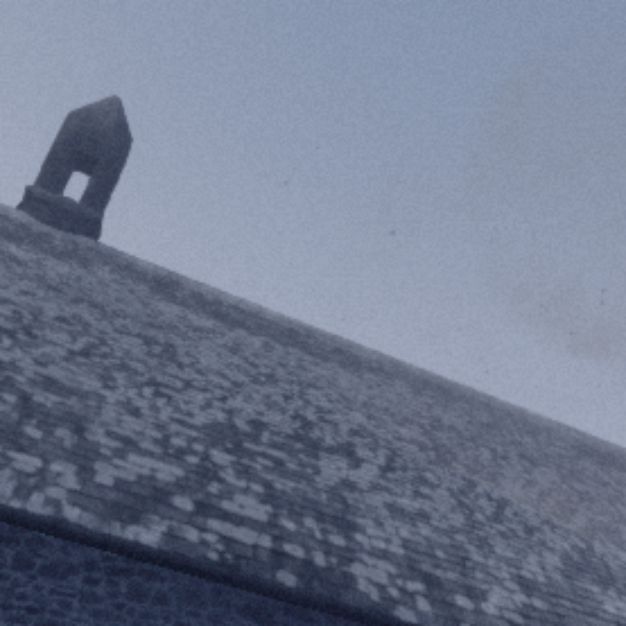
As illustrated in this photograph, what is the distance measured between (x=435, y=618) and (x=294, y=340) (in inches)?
330

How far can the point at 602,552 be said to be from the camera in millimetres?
15674

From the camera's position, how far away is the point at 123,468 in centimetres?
1137

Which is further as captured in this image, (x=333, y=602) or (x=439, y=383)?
(x=439, y=383)

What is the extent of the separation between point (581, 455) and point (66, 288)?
14.2 metres

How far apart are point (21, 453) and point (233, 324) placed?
7.62 metres

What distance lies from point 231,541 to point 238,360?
5.69 metres

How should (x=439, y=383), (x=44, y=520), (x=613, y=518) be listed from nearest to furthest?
(x=44, y=520)
(x=613, y=518)
(x=439, y=383)

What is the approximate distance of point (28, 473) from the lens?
10.4 m

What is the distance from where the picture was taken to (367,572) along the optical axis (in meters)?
11.8

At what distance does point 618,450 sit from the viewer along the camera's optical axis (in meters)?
21.3

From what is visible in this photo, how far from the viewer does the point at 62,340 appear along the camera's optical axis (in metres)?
13.8

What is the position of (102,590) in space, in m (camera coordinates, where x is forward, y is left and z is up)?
(10.06, 2.85, -3.80)

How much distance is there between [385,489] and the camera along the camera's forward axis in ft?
46.2

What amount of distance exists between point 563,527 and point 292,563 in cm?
750

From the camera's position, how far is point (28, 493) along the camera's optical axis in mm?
10100

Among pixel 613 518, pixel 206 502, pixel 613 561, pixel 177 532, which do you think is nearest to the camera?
pixel 177 532

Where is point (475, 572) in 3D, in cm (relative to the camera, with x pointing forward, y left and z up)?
(1306, -296, -470)

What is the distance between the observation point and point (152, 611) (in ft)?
33.5

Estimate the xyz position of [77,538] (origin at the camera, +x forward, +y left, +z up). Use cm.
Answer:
(994, 315, -306)

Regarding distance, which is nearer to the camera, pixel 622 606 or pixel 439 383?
pixel 622 606

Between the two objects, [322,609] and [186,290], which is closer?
[322,609]

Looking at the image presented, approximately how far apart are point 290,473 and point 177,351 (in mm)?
3897
